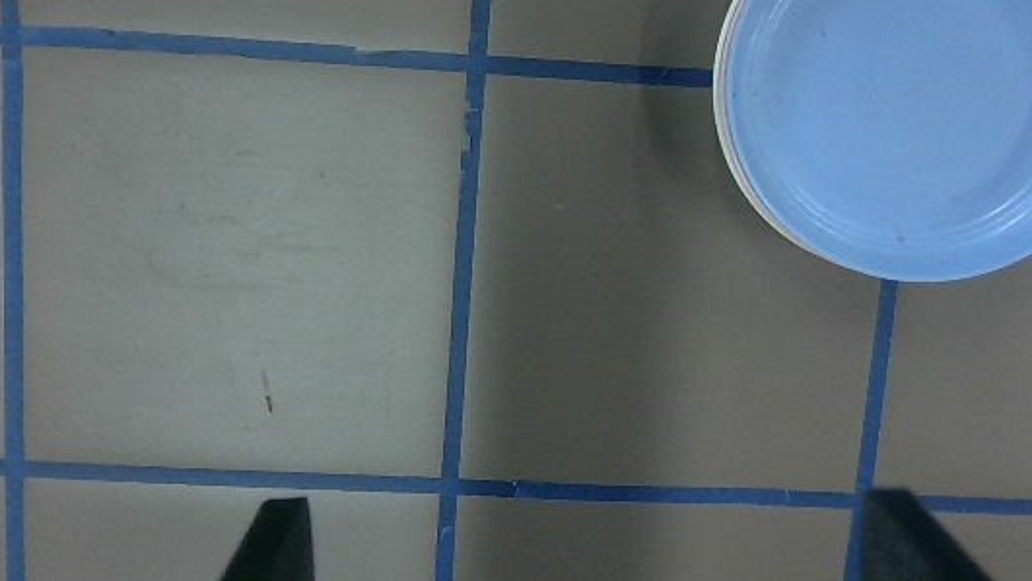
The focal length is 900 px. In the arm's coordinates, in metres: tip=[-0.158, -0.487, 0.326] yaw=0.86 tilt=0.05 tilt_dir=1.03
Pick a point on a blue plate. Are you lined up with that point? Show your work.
Blue plate: at (926, 51)
Going straight down, the gripper lands at: (505, 232)
Offset right in the picture ≈ 0.227 m
Offset up in the picture ≈ 0.094 m
Picture right, in the arm's axes = (cos(yaw), sin(yaw)) = (cos(0.86), sin(0.86)) = (0.652, 0.758)
Picture up, in the arm's axes = (-sin(yaw), cos(yaw)) = (-0.758, 0.652)
Move = offset right × picture right + offset up × picture up = 0.227 × (0.652, 0.758) + 0.094 × (-0.758, 0.652) = (0.077, 0.233) m
Goal = tip + move = (-0.158, -0.487) + (0.077, 0.233) = (-0.081, -0.254) m
Length of the move = √(0.077² + 0.233²) = 0.245 m
Lined up (within 0.02 m)? 0.245 ≥ 0.02, so no
